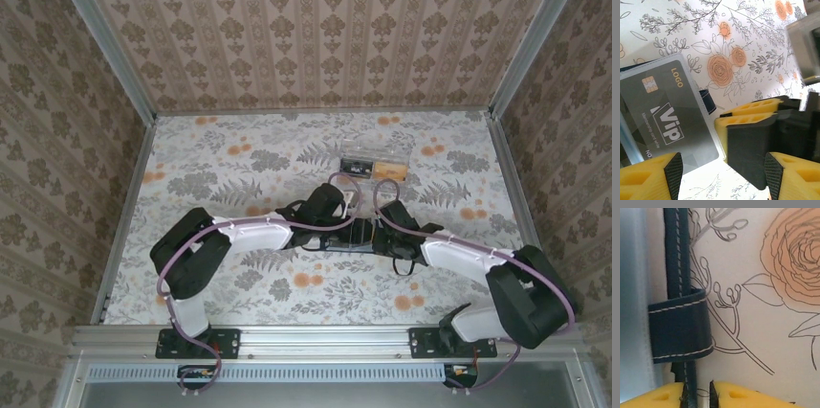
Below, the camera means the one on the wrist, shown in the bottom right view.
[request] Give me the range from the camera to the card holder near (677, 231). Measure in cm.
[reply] The card holder near (677, 231) is at a depth of 9.6 cm.
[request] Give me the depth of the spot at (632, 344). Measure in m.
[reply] From the viewpoint of this photo, the spot at (632, 344) is 0.096 m away.
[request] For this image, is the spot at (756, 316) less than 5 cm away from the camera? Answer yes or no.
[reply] no
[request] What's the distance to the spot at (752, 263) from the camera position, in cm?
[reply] The spot at (752, 263) lies at roughly 9.9 cm from the camera.
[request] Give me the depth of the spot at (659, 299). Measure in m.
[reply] In this image, the depth of the spot at (659, 299) is roughly 0.098 m.
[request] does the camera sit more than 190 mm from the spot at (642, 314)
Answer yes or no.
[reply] no
